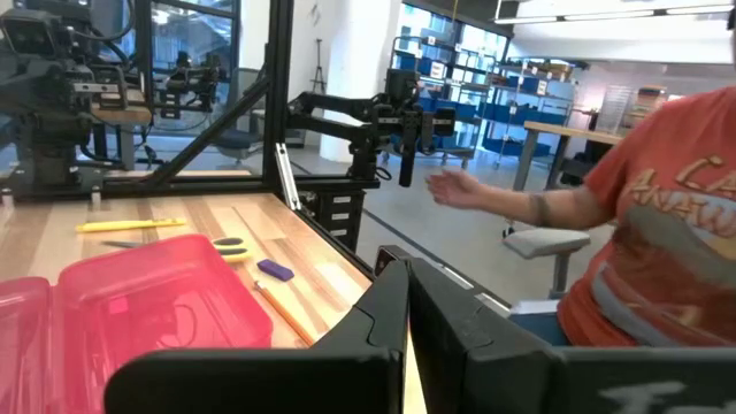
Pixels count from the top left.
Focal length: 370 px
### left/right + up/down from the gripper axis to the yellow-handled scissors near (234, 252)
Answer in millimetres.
left: 200, then down: 171

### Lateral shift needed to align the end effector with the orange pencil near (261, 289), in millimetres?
left: 142

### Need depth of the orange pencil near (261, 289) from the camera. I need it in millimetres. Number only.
441

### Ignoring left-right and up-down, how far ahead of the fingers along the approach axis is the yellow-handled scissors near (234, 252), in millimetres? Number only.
362

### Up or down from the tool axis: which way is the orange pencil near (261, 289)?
down

